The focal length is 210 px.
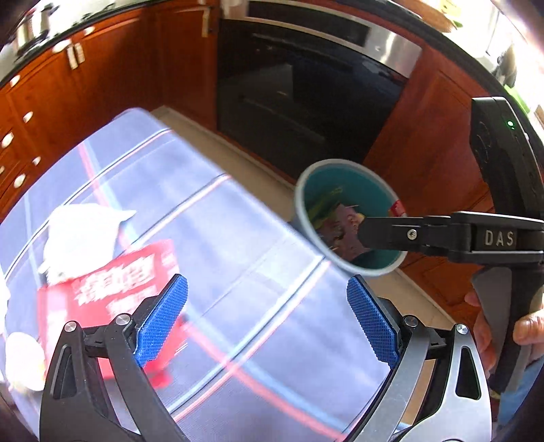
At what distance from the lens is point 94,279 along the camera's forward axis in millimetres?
135

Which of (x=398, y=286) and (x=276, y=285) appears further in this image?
(x=398, y=286)

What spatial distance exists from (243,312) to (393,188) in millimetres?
509

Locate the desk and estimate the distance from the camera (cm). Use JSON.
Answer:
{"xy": [238, 272], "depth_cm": 19.7}

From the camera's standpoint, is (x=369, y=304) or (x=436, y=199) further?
(x=436, y=199)

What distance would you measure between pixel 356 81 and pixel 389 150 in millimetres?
184

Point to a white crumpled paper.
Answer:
(81, 234)

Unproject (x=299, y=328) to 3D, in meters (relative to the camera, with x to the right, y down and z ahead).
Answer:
(0.031, 0.101, 0.176)

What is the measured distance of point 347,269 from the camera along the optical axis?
26.4 centimetres

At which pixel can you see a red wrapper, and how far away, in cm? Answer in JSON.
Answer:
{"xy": [112, 292], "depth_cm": 13.2}

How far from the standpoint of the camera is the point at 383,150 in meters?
0.440

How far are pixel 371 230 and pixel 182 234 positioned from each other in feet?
0.588

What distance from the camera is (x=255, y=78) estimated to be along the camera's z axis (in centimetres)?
53.6

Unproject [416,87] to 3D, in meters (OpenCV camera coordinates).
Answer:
(0.308, -0.273, 0.276)

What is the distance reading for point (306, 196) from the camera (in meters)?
0.399

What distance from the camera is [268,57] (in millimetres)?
452

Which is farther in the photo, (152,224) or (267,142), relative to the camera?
(267,142)

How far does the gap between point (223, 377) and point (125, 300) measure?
0.350 feet

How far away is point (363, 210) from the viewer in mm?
427

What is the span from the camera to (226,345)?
6.30 inches
